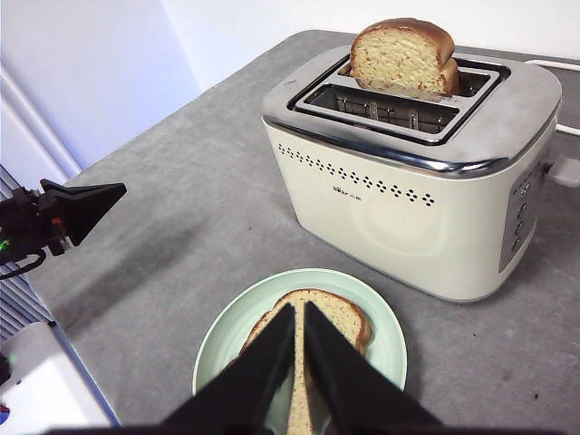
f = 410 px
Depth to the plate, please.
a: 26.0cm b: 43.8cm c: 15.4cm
b
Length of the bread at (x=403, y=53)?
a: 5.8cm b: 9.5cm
b
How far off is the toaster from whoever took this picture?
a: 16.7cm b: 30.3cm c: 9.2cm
b
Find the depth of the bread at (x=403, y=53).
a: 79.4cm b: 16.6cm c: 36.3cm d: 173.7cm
c
